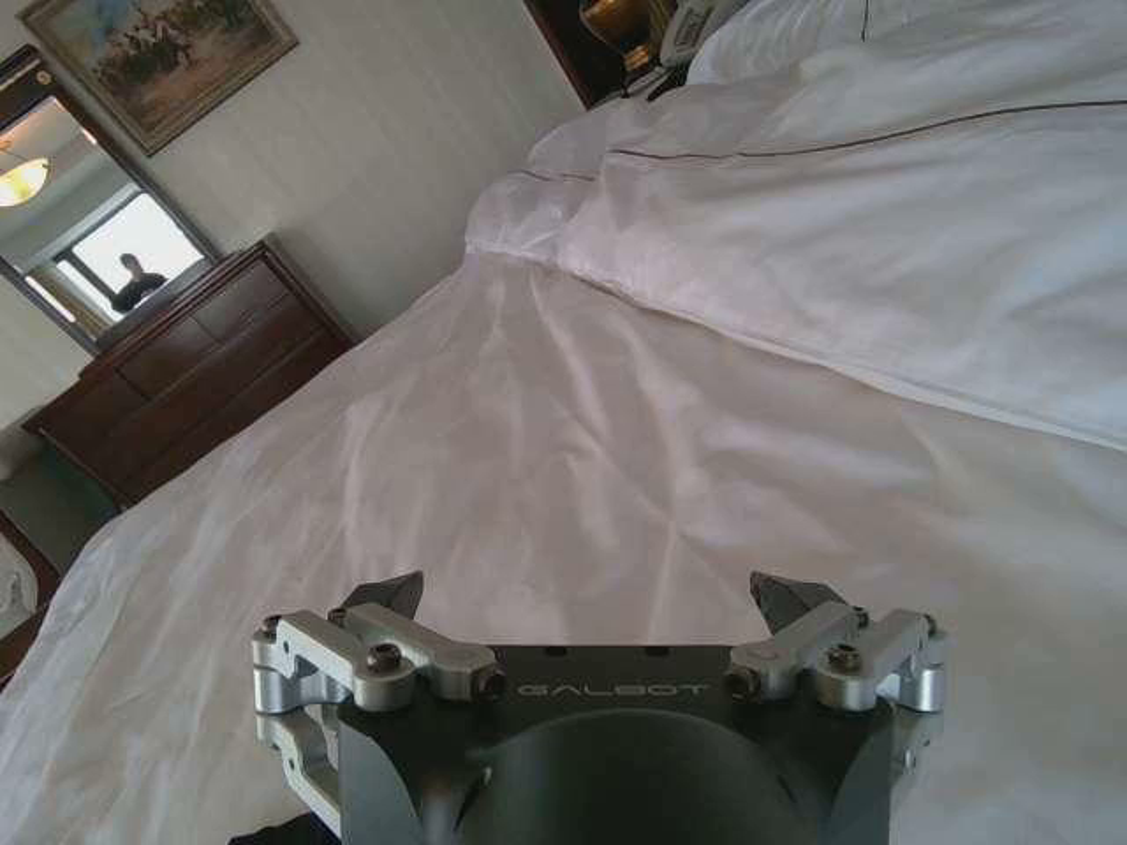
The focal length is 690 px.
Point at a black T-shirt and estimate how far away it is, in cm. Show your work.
Position in the image: (138, 289)
Opposite edges: (115, 308), (156, 275)
Span in the image = sqrt((156 - 115)^2 + (308 - 275)^2) = 53 px
Real span: about 22.4 cm
Distance from the camera = focal length * real span / span in the image = 690 * 22.4 / 53 = 291.6 cm
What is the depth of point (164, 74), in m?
2.725
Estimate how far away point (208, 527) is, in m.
1.000
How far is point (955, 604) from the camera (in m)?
0.291
